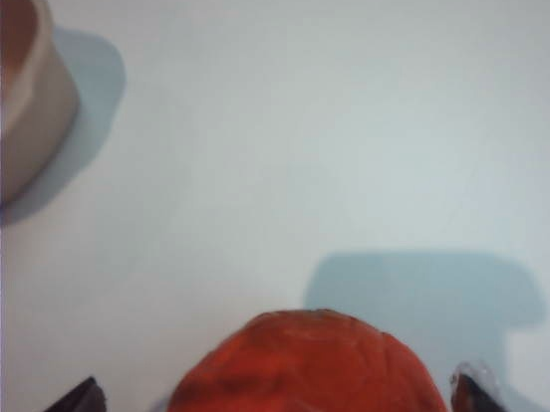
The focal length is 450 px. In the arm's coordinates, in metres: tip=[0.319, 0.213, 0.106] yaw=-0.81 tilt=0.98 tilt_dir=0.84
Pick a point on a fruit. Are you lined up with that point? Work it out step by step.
Fruit: at (310, 382)
Spot straight below the gripper: (282, 383)
Error right in the picture ~ 0.006 m
Error up in the picture ~ 0.000 m
Picture right, in the arm's axes = (cos(yaw), sin(yaw)) = (cos(-0.81), sin(-0.81)) = (0.689, -0.724)
Picture up, in the arm's axes = (-sin(yaw), cos(yaw)) = (0.724, 0.689)
Move = error right * picture right + error up * picture up = 0.006 * (0.689, -0.724) + 0.000 * (0.724, 0.689) = (0.004, -0.004) m
Target = tip + move = (0.319, 0.213) + (0.004, -0.004) = (0.323, 0.209) m
Length of the move = sqrt(0.004**2 + (-0.004)**2) = 0.006 m
Lined up (within 0.02 m)? 0.006 < 0.02, so yes
